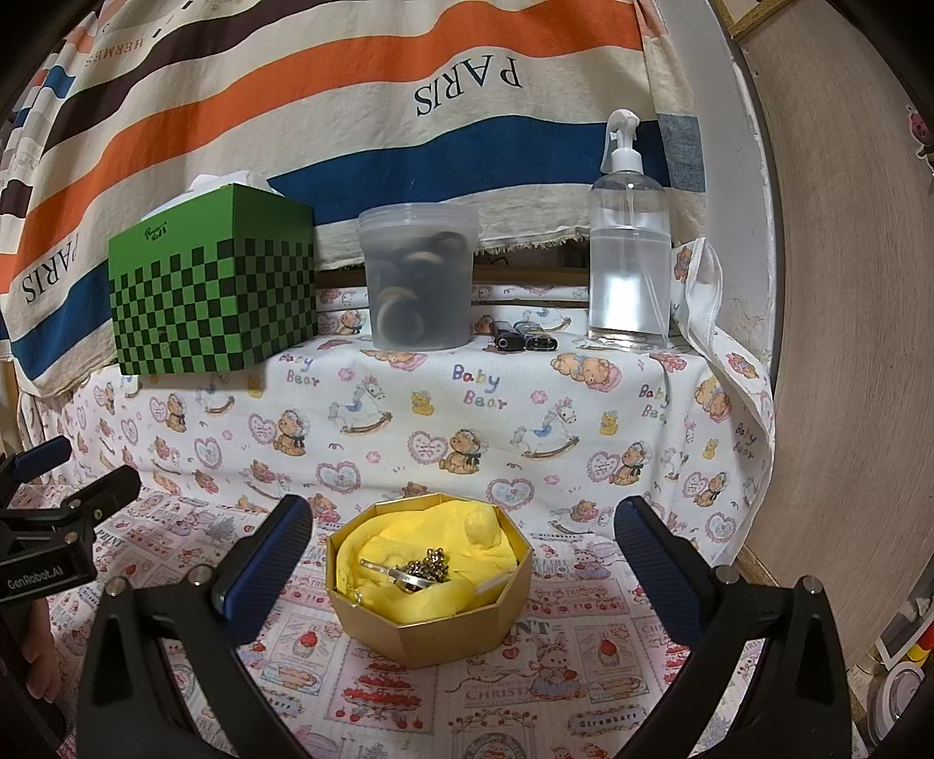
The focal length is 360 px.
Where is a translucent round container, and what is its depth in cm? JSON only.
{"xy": [416, 249], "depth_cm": 22.6}
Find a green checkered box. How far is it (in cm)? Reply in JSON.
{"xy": [212, 280], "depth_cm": 19.3}
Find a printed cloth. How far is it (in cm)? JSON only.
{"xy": [484, 104], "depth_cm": 22.5}
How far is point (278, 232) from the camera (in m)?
0.238
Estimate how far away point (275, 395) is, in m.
0.242
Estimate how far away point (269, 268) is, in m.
0.235
